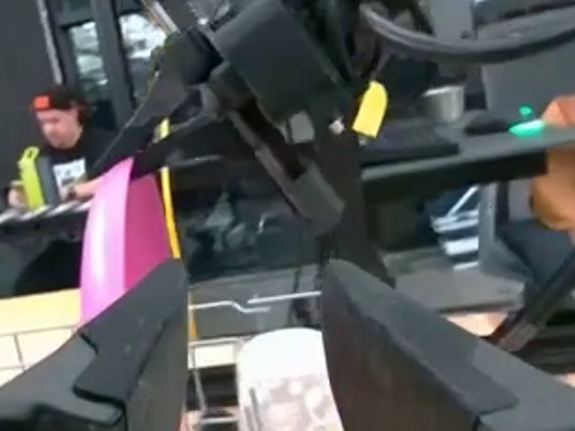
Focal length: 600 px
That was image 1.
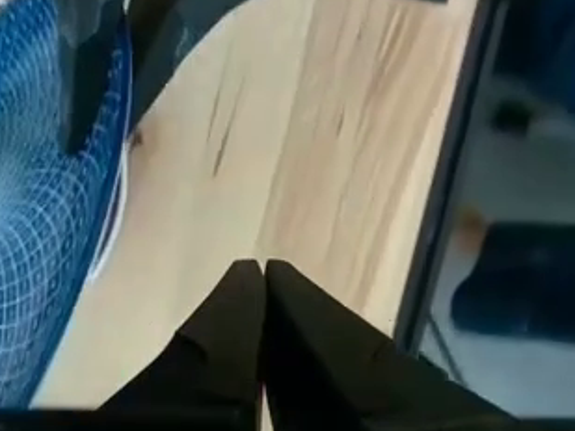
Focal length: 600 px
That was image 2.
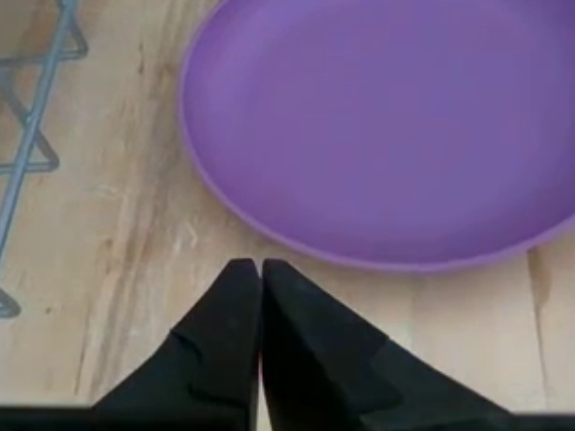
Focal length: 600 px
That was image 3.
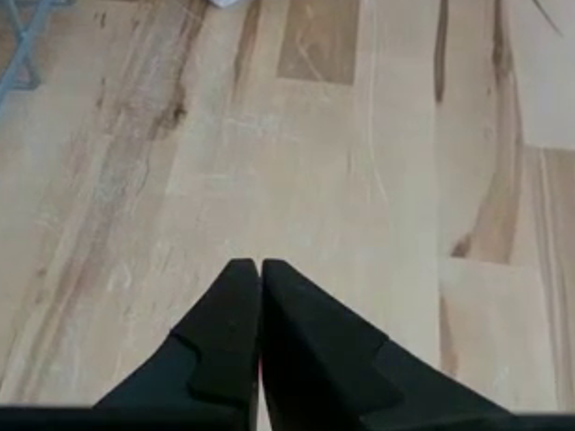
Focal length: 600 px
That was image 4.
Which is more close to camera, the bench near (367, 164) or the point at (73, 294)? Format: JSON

{"estimate": "point at (73, 294)"}

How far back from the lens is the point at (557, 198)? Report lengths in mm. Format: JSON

{"estimate_mm": 311}

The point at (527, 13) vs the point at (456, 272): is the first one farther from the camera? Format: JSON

{"estimate": true}

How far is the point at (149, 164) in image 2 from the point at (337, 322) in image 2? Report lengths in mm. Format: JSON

{"estimate_mm": 285}

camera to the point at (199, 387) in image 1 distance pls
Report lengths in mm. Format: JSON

{"estimate_mm": 684}

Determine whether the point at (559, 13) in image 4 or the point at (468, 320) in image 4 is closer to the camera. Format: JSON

{"estimate": "point at (468, 320) in image 4"}

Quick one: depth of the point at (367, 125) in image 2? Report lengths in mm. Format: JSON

{"estimate_mm": 378}

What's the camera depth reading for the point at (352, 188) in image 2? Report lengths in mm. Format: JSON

{"estimate_mm": 380}

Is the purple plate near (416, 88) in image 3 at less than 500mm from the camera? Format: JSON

{"estimate": true}

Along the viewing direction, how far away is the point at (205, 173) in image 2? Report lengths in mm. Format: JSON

{"estimate_mm": 359}

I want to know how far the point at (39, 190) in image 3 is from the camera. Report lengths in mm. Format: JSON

{"estimate_mm": 294}

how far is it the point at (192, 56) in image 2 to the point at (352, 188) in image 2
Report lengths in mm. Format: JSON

{"estimate_mm": 126}

